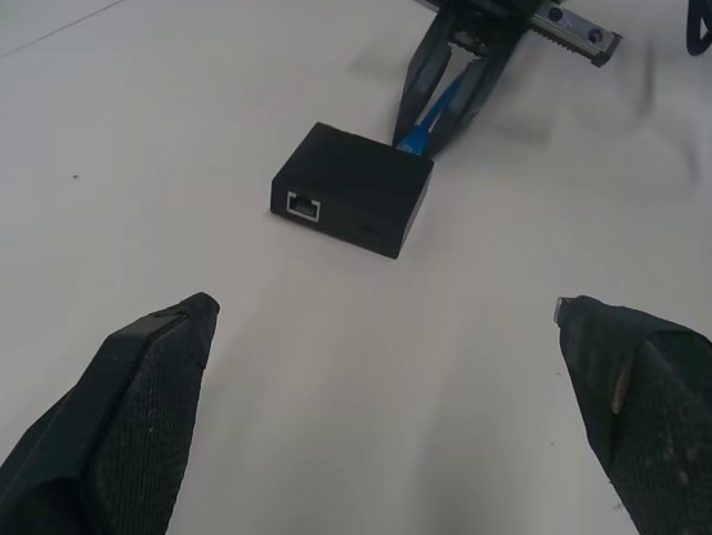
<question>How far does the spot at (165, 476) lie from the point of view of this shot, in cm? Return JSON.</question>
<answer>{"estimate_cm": 7.4}</answer>
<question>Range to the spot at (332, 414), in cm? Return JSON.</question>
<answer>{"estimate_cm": 15.4}</answer>
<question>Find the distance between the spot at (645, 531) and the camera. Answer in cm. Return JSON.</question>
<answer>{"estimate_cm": 7.3}</answer>
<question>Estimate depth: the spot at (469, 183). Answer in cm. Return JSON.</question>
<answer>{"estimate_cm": 22.7}</answer>
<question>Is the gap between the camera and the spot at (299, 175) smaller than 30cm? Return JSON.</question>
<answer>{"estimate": true}</answer>
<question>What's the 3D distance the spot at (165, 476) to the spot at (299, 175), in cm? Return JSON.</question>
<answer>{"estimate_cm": 13.8}</answer>
